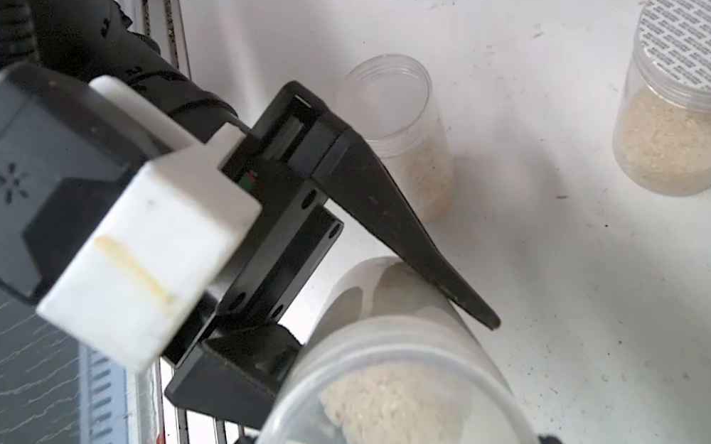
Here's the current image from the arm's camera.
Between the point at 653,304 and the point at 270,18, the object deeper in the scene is the point at 270,18.
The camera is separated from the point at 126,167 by 8 cm.
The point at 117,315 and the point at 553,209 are 34 cm apart.
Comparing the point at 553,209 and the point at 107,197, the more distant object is the point at 553,209.
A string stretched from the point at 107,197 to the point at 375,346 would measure 5 cm.
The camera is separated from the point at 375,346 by 8 cm.
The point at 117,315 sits 9 cm from the camera.
